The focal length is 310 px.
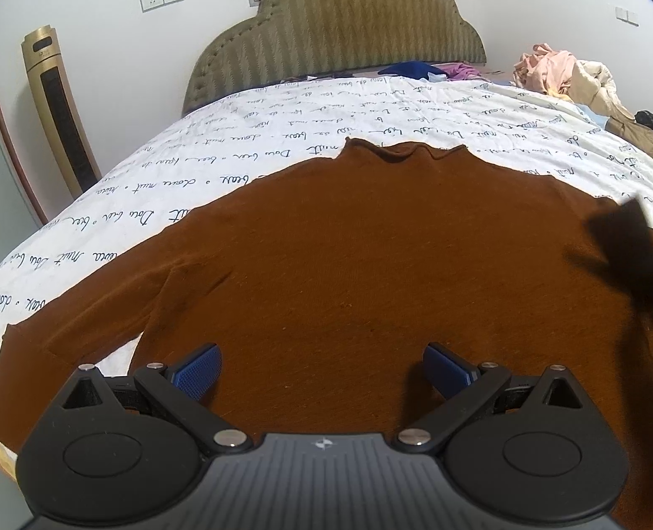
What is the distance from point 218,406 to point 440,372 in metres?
0.113

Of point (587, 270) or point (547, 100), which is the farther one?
point (547, 100)

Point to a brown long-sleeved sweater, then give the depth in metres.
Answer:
[348,252], 0.232 metres

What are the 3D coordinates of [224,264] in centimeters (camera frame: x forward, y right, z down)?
(23.4, -7.9, -0.1)

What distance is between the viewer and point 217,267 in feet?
0.755

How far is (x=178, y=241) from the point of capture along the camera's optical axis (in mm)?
267

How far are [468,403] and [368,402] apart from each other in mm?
82

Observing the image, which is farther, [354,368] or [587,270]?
[587,270]

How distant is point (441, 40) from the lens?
1511 mm

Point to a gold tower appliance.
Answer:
[58, 109]

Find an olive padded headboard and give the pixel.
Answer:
(339,38)

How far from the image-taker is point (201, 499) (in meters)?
0.039

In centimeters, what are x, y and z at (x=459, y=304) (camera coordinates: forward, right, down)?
(18.4, 8.4, 2.5)

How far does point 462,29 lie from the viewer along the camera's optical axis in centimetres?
154.7

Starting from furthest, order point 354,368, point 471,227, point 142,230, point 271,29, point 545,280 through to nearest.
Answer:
point 271,29 > point 142,230 > point 471,227 > point 545,280 > point 354,368

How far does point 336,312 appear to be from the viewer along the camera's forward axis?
19.0 centimetres

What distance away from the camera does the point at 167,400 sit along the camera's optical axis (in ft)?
0.233

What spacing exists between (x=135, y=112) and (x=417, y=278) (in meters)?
1.250

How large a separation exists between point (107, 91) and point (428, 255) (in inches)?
49.91

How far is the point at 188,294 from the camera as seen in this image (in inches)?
7.99
